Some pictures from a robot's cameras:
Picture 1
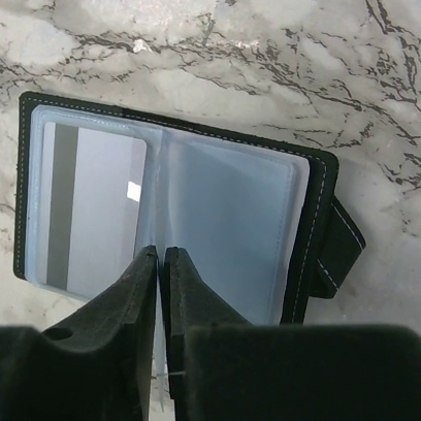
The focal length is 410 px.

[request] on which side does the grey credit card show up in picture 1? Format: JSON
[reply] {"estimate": "left"}
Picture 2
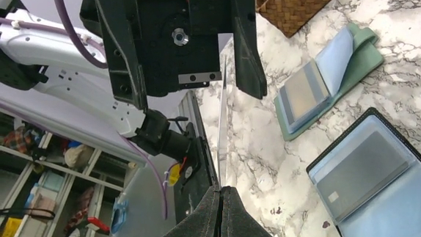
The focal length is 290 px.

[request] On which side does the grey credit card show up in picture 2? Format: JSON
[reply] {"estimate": "right"}
